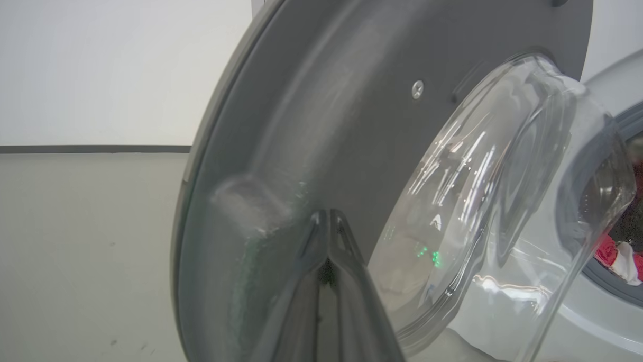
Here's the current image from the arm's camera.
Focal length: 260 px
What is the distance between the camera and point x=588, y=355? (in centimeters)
41.1 cm.
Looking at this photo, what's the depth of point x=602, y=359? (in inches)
15.6 in.
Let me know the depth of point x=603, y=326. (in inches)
15.6 in.
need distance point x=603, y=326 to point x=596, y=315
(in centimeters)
2.3 cm.
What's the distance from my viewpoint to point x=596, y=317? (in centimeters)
40.3 cm.
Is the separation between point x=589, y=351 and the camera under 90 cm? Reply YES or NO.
YES.
